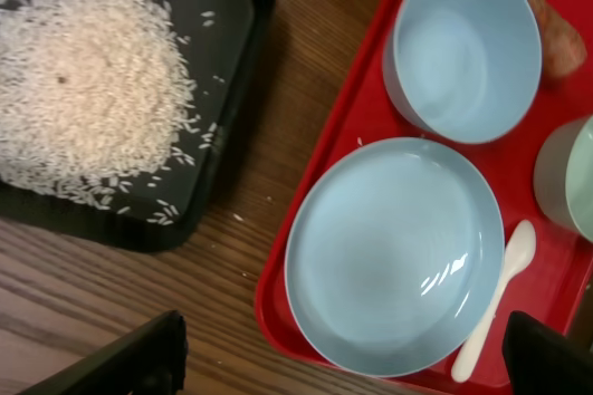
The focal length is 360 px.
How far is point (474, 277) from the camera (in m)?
0.313
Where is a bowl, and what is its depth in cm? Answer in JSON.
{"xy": [462, 60], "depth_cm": 29.3}
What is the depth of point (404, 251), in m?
0.297
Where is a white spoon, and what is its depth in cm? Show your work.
Pixel: (519, 252)
Edge pixels: (462, 381), (532, 224)
Apparent span = √((532 - 462)² + (381 - 224)²) = 172 px
True span ≈ 15.6 cm
Distance from the camera = focal length · true span / apparent span = 360 · 15.6 / 172 = 32.7 cm
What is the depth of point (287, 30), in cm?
25.1
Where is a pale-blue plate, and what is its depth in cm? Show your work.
Pixel: (395, 254)
Edge pixels: (364, 374), (423, 139)
Apparent span = √((423 - 364)² + (374 - 139)²) = 242 px
True span ≈ 18.3 cm
Distance from the camera = focal length · true span / apparent span = 360 · 18.3 / 242 = 27.2 cm
